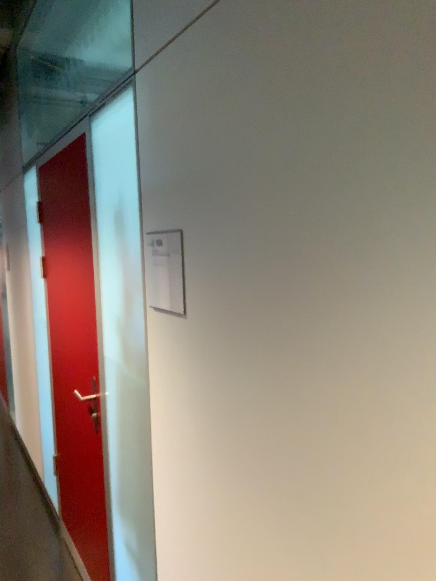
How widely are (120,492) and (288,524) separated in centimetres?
111

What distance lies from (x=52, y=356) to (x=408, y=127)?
2.51 m

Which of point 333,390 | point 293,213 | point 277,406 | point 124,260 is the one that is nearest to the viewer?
point 333,390

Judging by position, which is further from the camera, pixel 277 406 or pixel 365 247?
pixel 277 406

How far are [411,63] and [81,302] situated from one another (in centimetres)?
177

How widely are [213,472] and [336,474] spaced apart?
438mm

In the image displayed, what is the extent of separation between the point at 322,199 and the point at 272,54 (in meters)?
0.28

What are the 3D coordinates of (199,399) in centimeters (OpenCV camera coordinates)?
(-4, 28, 117)

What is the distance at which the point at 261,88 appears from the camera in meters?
0.87

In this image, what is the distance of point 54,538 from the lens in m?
2.80

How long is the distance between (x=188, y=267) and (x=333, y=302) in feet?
1.62

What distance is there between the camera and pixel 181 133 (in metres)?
1.16

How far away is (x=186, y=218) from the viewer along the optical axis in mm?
1169

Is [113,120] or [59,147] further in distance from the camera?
[59,147]

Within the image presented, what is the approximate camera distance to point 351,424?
28.8 inches

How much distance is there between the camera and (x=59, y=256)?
245 cm

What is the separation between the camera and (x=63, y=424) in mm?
2494

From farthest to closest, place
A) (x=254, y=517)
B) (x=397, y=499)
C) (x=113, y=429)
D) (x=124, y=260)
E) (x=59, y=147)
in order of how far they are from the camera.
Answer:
(x=59, y=147) > (x=113, y=429) > (x=124, y=260) > (x=254, y=517) > (x=397, y=499)

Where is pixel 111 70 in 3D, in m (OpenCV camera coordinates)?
(-0.72, -1.46, 3.35)

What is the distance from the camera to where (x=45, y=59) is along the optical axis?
334 centimetres

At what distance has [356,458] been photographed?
0.73 m

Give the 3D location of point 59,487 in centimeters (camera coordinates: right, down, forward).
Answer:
(-87, 112, 269)

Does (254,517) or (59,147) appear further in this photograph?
(59,147)
